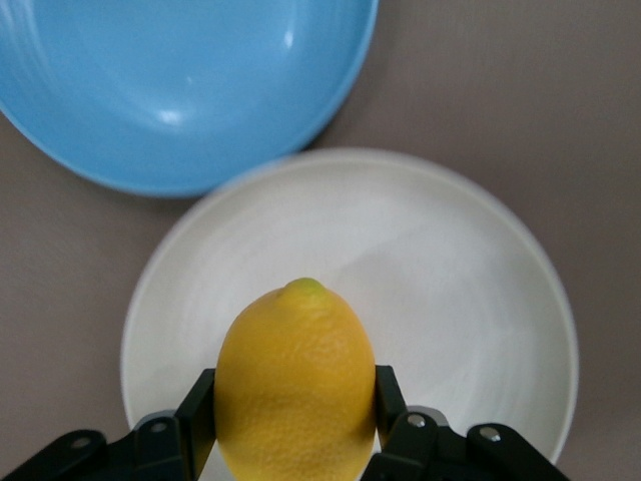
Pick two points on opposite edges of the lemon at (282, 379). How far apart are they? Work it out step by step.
Actual span ≈ 5.4 cm
Edge pixels: (215, 379), (374, 379)
Apparent span = 374 − 215 = 159 px
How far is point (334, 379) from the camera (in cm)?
12.1
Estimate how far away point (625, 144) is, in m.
0.199
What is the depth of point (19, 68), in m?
0.184
